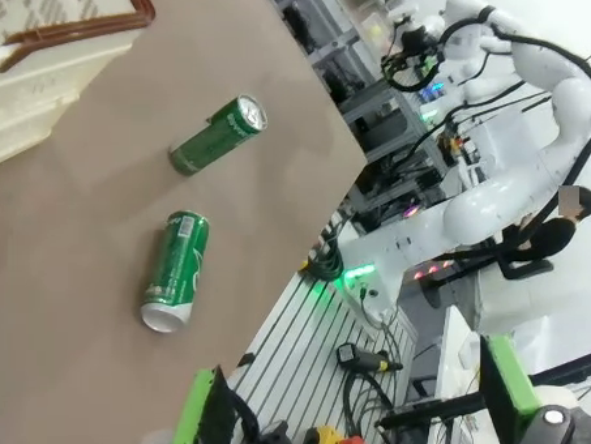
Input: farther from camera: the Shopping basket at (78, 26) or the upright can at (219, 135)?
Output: Comparing the Shopping basket at (78, 26) with the upright can at (219, 135), the object at greater depth is the upright can.
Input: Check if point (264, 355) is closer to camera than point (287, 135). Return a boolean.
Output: True
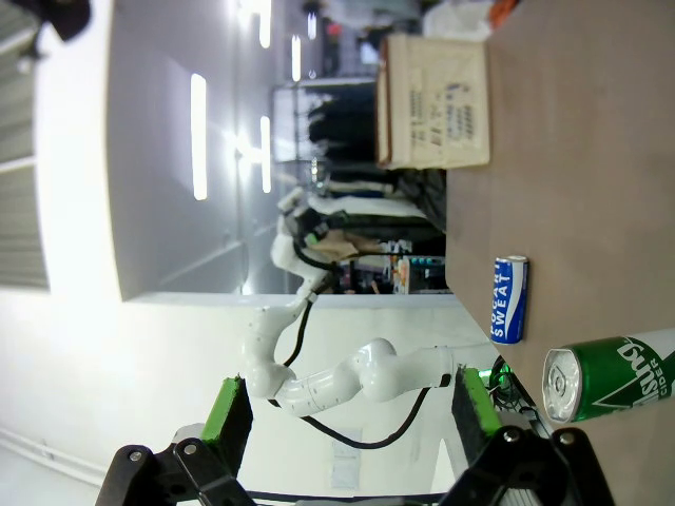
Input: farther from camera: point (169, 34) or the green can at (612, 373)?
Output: Comparing point (169, 34) with the green can at (612, 373), the object at greater depth is point (169, 34).
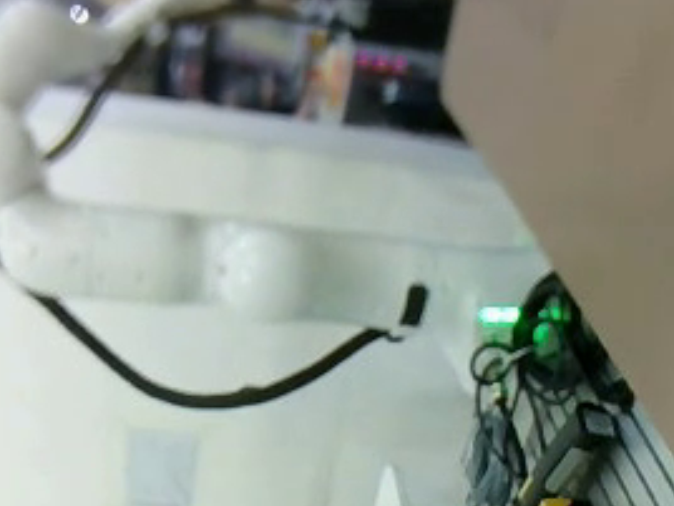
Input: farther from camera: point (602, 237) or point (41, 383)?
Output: Comparing point (602, 237) with point (41, 383), the object at greater depth is point (41, 383).
